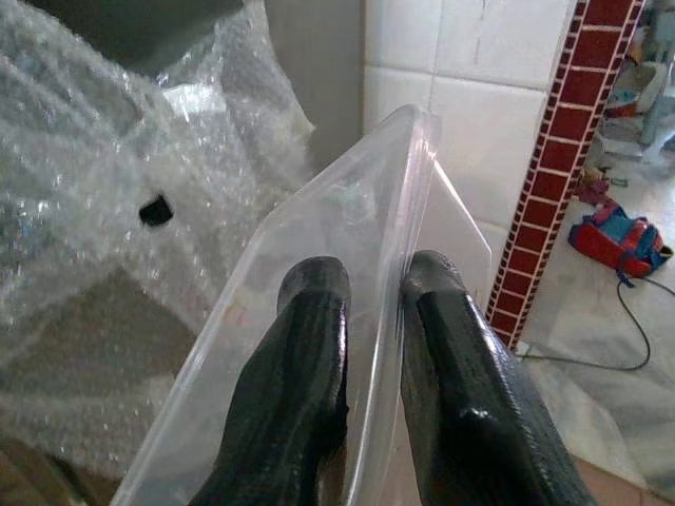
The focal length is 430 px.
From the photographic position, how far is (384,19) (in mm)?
643

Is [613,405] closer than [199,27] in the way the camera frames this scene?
No

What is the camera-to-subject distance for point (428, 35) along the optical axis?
61.9 cm

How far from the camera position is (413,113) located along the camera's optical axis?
12.9 centimetres

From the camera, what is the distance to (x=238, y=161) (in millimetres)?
327

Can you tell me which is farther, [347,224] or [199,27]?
[199,27]

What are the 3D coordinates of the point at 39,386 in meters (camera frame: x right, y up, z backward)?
(-0.200, -0.093, -0.286)

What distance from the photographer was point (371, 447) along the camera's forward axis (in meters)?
0.081

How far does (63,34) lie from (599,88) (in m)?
0.567

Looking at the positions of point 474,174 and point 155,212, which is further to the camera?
point 474,174

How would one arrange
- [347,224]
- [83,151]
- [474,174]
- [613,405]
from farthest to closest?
[613,405] → [474,174] → [83,151] → [347,224]

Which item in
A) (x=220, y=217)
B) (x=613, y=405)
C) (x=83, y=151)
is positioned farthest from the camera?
(x=613, y=405)

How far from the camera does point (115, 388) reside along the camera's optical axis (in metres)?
0.320

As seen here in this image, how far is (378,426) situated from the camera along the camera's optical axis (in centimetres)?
8.3

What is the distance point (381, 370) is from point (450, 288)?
0.073ft

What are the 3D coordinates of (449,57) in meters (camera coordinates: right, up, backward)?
(0.162, 0.275, -0.619)

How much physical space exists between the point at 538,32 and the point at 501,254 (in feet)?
1.108

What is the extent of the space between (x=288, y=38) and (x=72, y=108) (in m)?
0.288

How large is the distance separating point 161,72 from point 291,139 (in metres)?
0.140

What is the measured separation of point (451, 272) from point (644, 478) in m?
1.034

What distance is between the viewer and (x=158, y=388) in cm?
33.8

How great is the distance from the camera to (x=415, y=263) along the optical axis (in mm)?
95

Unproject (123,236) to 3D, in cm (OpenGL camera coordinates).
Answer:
(-12.6, 0.6, -25.1)
